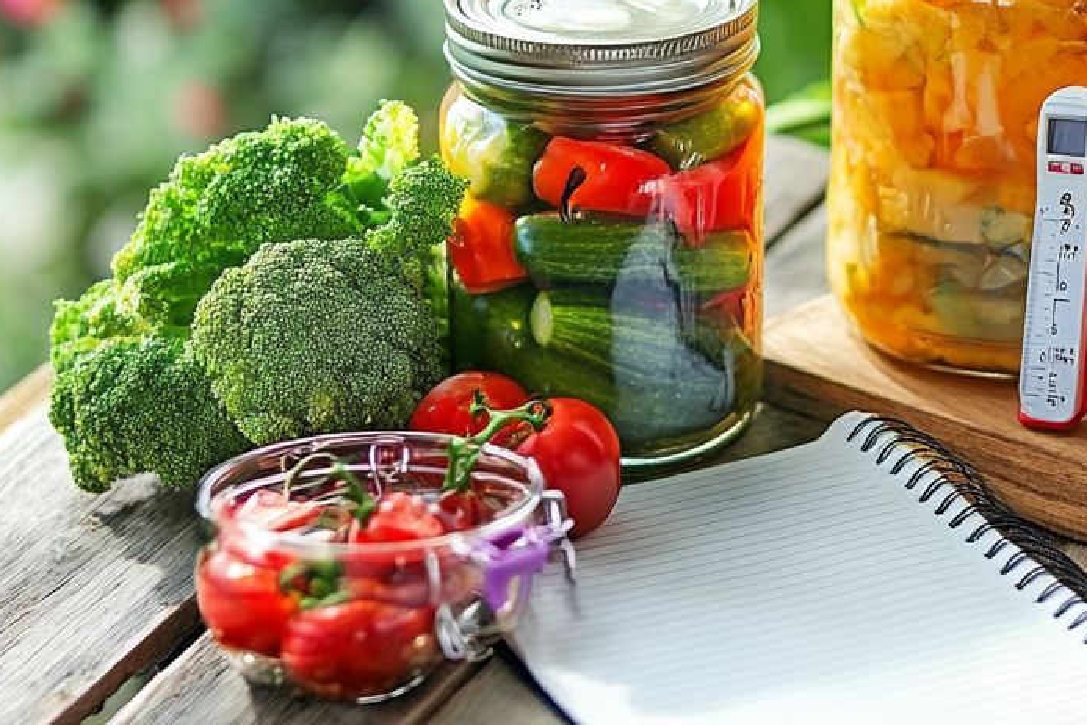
If I drew a straight line from the spiral notebook located at <843, 645> to the digital thermometer located at <1067, 259>, how long would it be? 11.9 cm
How long would the glass bowl located at <370, 558> be if I held it up to a ruler? 8.5 cm
What's the z-distance of the spiral notebook located at <843, 645> from the camera? 76.7 cm
